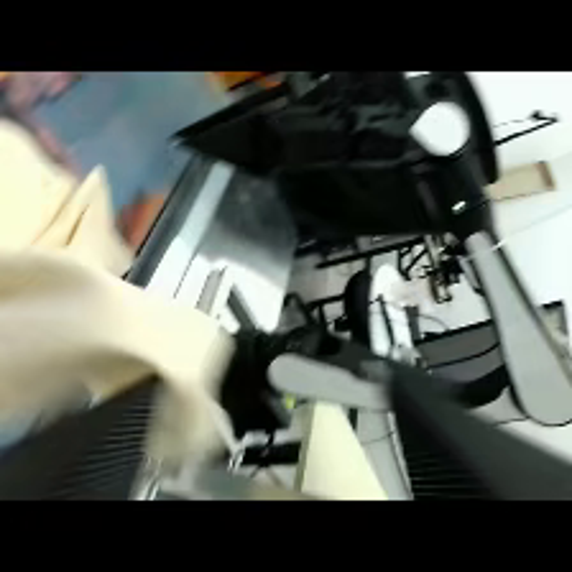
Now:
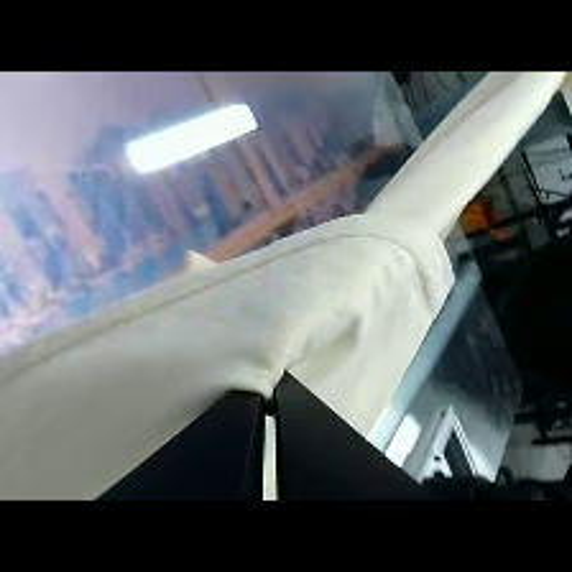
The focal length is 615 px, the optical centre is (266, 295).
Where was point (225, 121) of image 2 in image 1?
out of view
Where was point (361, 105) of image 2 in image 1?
out of view
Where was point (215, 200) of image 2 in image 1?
out of view
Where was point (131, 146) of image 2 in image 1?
out of view
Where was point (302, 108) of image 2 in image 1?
out of view
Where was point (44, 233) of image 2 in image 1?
out of view
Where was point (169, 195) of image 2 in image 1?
out of view
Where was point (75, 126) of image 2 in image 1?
out of view
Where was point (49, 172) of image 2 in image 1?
out of view
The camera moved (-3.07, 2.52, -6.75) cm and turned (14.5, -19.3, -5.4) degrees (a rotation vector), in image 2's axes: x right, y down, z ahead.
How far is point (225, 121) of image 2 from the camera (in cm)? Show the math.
Match in image 1: out of view, so can't triangulate
Estimated depth ≈ 67.9 cm
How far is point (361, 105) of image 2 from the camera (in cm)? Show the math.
Match in image 1: out of view, so can't triangulate
Estimated depth ≈ 94.9 cm
